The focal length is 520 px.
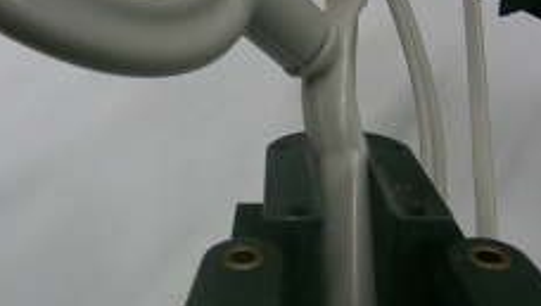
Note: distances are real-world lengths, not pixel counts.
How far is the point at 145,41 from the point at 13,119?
273 mm

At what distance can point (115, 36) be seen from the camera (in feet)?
0.20

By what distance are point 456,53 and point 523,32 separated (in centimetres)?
10.6

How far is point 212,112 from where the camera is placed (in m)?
0.34

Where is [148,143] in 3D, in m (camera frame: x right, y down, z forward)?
(-0.073, -0.006, 0.312)

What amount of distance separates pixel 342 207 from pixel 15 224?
0.732ft

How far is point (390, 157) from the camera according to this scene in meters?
0.10

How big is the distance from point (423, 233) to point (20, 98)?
29.6 cm

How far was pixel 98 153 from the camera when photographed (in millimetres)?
300

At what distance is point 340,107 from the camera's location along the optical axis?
96 millimetres

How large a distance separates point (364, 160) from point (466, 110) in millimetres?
335

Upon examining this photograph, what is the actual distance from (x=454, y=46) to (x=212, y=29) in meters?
0.43

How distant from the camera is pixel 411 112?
0.38 meters

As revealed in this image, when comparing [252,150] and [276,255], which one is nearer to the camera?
[276,255]

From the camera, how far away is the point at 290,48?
8.7 cm

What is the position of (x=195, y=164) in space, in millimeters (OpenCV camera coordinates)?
(-44, 7, 310)

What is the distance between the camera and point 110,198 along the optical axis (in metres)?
0.28

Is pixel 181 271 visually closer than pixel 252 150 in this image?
Yes

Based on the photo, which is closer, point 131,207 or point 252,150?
point 131,207

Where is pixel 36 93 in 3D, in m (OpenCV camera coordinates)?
(-0.142, -0.036, 0.317)

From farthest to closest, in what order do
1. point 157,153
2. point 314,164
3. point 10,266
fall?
point 157,153
point 10,266
point 314,164

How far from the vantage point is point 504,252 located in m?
0.07

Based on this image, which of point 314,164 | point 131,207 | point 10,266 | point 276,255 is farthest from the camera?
point 131,207
